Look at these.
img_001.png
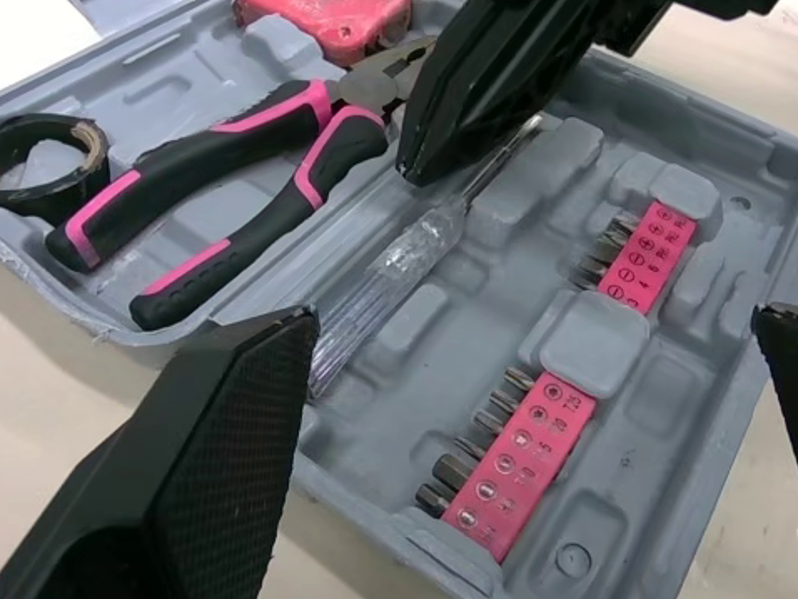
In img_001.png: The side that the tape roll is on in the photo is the left.
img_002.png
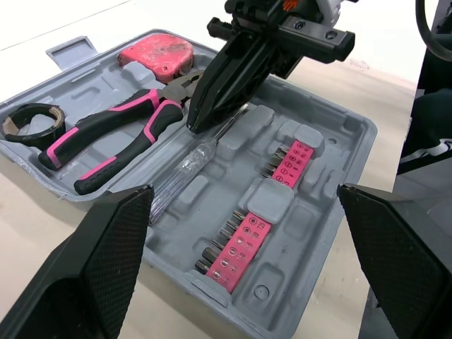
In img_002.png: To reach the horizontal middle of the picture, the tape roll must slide right.
